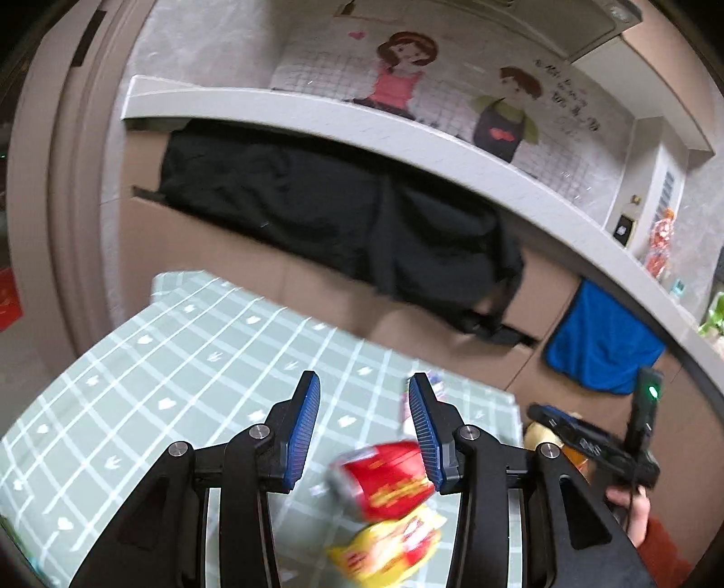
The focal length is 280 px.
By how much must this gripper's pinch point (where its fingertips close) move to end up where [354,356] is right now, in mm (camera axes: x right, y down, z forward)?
(-12, 42, 281)

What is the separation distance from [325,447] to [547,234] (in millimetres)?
402

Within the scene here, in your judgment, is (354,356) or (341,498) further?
(354,356)

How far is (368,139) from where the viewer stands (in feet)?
1.005

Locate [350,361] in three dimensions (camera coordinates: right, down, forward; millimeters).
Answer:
(-17, 83, 401)

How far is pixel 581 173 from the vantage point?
68.5cm

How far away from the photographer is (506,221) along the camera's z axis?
33.4cm

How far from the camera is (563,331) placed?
0.368 meters

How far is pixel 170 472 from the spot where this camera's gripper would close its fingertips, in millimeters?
95

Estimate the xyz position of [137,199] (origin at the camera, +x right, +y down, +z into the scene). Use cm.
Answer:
(-49.4, -23.1, 43.1)

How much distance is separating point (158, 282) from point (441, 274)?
523mm

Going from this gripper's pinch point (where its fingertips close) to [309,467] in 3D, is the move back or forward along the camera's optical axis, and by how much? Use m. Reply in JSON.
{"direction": "forward", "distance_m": 0.110}

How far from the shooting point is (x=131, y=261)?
50.2 cm

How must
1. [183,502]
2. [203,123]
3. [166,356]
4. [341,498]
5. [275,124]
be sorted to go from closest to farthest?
[183,502], [341,498], [166,356], [275,124], [203,123]

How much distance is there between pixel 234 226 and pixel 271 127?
0.570 ft

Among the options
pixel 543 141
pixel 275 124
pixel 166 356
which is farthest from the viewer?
pixel 543 141

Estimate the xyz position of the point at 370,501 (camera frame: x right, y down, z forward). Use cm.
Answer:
(0.6, 15.9, 18.4)

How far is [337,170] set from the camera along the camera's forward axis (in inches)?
13.47

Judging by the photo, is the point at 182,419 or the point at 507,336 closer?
the point at 182,419

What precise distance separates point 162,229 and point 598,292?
813 mm

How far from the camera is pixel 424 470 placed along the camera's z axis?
8.74 inches

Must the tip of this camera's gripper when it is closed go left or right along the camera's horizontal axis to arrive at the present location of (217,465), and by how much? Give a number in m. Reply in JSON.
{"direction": "left", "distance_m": 0.041}

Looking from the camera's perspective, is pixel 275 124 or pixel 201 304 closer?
pixel 275 124

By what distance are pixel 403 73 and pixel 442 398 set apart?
3.140 feet

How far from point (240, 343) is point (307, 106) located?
334 mm

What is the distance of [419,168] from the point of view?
31.8 centimetres

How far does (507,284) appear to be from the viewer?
34.7cm
